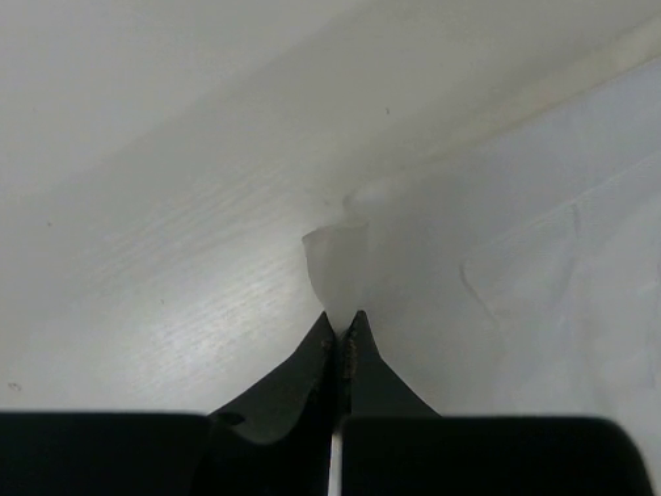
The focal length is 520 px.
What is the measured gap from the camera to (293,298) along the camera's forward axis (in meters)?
0.306

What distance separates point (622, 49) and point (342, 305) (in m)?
0.223

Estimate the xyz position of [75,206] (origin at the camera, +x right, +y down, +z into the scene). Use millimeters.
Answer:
(-148, -24, 309)

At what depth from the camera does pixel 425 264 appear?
0.977 ft

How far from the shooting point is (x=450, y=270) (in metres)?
0.297

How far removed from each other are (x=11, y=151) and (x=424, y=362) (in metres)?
0.270

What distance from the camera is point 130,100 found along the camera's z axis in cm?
30.7

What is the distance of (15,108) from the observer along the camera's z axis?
30.9cm

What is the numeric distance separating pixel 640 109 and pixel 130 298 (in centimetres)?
31.4

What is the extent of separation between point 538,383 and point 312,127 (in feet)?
0.667

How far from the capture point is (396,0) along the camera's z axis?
0.300m

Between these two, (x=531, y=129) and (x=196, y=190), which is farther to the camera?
(x=196, y=190)

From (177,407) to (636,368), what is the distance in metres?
0.275

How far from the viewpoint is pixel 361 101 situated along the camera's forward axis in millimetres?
302

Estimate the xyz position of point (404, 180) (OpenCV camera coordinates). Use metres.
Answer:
(0.043, -0.039, 0.298)

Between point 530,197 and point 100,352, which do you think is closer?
point 530,197

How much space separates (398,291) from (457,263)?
38mm

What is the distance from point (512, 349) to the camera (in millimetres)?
299

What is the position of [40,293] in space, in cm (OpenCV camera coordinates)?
(-17.0, 2.7, 31.1)

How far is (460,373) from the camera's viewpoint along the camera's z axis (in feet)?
0.990
